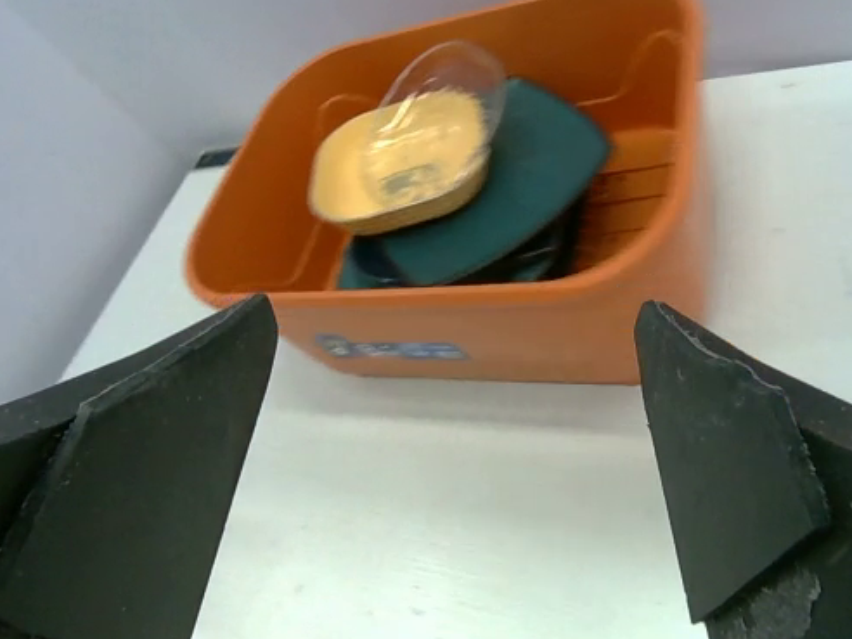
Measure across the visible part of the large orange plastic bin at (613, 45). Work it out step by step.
Real size: about 29.1 cm
Edges: (448, 19), (448, 376)
Size in the image = 376 - 19 = 357 px
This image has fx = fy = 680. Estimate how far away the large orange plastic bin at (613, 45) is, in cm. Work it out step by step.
Depth = focal length * real size / size in the image = 680 * 29.1 / 357 = 55.4 cm
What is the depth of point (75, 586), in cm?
7.9
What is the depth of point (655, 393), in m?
0.14
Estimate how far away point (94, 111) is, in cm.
87.4
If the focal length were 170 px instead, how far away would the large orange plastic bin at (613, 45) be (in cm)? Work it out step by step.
Depth = focal length * real size / size in the image = 170 * 29.1 / 357 = 13.9 cm
